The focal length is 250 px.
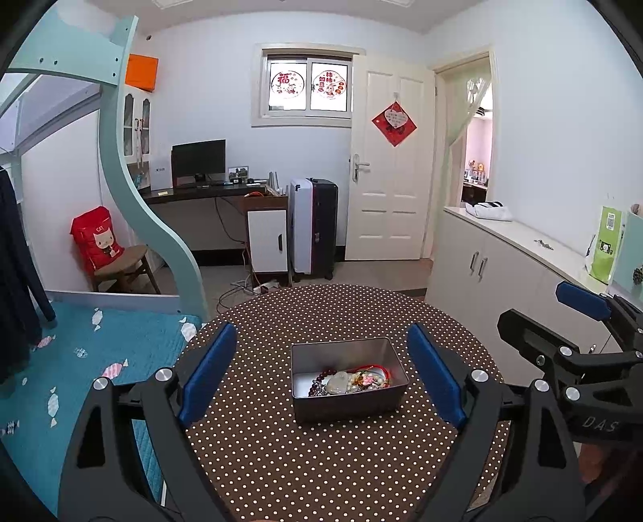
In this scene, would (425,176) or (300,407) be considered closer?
(300,407)

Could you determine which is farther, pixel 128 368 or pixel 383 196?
pixel 383 196

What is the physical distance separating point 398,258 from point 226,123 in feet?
6.979

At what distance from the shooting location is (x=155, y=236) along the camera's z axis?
2.328 ft

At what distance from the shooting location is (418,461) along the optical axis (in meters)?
0.209

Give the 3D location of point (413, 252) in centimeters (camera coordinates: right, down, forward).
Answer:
(95.9, -6.6, 246.6)

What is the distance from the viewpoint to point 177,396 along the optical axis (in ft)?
0.208

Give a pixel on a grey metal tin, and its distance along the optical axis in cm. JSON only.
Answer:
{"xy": [347, 406], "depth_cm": 26.1}

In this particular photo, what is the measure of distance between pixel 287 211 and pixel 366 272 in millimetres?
973

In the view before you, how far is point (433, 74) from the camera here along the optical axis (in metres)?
1.718

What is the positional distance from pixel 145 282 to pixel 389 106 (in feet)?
8.502

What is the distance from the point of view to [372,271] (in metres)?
2.251

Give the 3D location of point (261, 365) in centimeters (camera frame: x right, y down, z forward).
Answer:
(-9.8, 17.3, 36.6)

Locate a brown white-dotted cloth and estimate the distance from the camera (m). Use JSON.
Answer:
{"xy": [321, 461], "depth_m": 0.220}

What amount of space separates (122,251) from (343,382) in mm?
1880

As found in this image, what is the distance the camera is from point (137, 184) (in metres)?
1.640

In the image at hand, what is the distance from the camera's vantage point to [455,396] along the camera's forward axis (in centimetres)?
6.5

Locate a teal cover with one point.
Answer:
[80,361]

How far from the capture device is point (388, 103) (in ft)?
6.035

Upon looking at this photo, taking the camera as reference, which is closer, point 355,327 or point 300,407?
point 300,407
